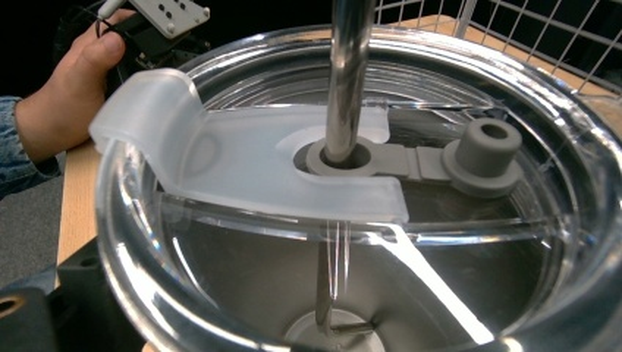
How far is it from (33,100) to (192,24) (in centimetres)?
15.3

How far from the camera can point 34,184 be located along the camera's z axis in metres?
0.30

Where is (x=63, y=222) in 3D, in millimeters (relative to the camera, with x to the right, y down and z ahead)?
(-200, 38, 256)

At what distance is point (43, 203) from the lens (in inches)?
44.52

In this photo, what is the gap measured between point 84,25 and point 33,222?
111.9 centimetres

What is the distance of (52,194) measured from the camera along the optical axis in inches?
45.61

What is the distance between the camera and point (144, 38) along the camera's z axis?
0.853 feet

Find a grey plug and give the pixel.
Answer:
[484, 157]

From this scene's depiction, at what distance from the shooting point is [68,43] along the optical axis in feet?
0.95

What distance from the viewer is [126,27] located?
0.25 m

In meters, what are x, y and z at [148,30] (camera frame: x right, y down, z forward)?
(-0.132, -0.119, 0.260)

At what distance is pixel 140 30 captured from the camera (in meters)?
0.26

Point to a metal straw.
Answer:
[346, 74]

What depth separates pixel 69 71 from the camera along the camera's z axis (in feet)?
0.84

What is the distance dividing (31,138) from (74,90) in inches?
2.45

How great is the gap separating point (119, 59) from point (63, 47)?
0.08 m

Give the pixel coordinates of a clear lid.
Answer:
(352, 184)
